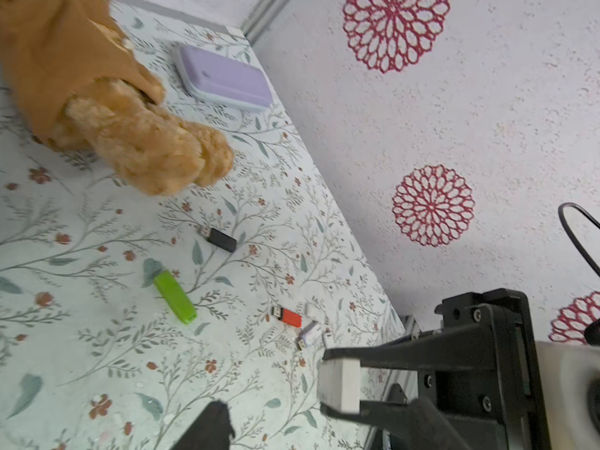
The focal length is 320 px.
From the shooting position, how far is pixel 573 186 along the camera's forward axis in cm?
55.9

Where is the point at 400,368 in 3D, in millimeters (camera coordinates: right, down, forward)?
(49, 67, 149)

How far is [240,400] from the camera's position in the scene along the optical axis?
1.188 feet

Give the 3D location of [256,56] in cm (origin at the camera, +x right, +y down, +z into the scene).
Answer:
(-9.6, -35.4, 73.8)

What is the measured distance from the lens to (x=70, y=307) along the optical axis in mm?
292

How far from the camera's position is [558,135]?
1.811ft

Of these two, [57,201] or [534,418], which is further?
[57,201]

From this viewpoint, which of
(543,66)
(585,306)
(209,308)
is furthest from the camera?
(585,306)

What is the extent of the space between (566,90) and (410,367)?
638 millimetres

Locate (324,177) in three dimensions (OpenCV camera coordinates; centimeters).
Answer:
(6.4, -11.2, 80.4)

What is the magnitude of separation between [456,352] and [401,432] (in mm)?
92

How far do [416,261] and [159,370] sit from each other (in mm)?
601

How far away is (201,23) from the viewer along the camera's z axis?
621mm

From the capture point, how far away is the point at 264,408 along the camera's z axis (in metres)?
0.380

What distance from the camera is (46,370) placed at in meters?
0.263

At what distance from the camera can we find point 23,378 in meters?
0.252

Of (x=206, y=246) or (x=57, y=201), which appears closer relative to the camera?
(x=57, y=201)

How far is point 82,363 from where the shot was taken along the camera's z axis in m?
0.280

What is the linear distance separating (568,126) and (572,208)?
0.147 meters

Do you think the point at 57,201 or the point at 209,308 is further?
the point at 209,308

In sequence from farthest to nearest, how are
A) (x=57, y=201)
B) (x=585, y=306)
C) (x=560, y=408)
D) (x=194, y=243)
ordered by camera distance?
(x=585, y=306), (x=194, y=243), (x=57, y=201), (x=560, y=408)

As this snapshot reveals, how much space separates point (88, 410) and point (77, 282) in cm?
10.4

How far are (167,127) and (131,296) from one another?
162 millimetres
